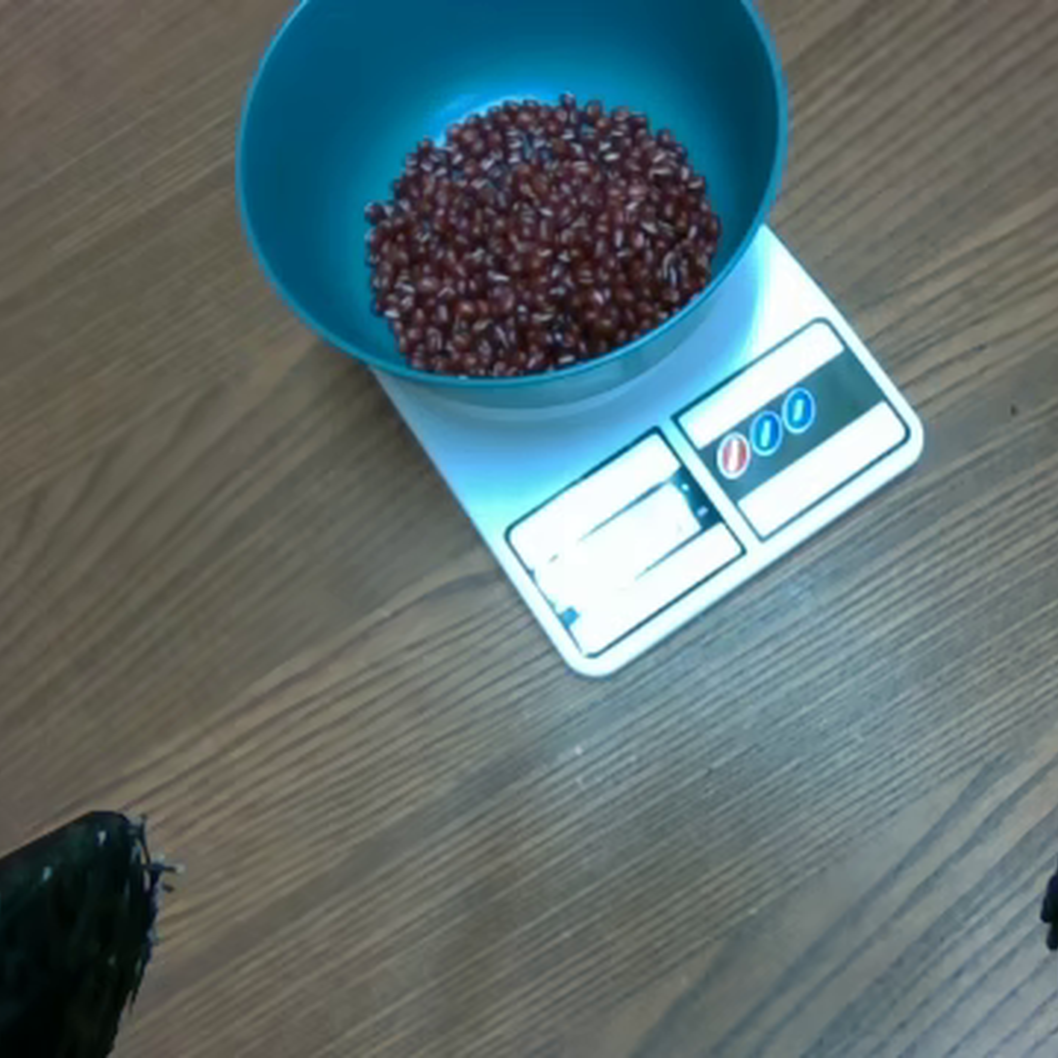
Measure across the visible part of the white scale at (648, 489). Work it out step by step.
True span ≈ 15.2 cm
Edges: (483, 533), (830, 302)
Apparent span = √((830 − 483)² + (533 − 302)²) = 417 px
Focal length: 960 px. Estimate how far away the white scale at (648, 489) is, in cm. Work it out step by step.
Depth = focal length × true span / apparent span = 960 × 15.2 / 417 = 35.0 cm
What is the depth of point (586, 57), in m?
0.350
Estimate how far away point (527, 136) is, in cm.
35.2
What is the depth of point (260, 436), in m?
0.383
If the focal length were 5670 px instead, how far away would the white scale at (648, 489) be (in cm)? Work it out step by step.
Depth = focal length × true span / apparent span = 5670 × 15.2 / 417 = 206.7 cm
